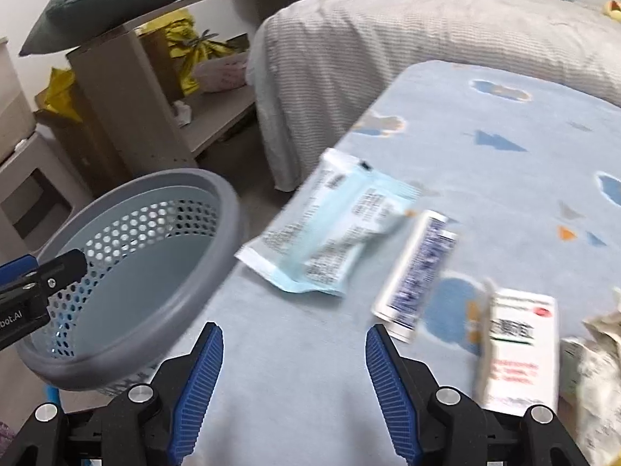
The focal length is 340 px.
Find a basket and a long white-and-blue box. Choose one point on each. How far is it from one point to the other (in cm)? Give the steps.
Basket: at (186, 184), depth ≈ 35.8 cm
Long white-and-blue box: at (414, 274), depth ≈ 18.3 cm
Offset across the image ≈ 20.9 cm
Depth offset = 35.8 - 18.3 = 17.5 cm
Total distance = √(offset across the image² + depth offset²) = √(20.9² + 17.5²) = 27.3 cm
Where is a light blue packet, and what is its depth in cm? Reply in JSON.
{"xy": [333, 231], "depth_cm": 20.0}
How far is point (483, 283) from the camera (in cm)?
18.6
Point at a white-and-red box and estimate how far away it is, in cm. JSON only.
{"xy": [521, 350], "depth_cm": 12.6}
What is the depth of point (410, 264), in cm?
18.8
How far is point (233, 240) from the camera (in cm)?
25.0
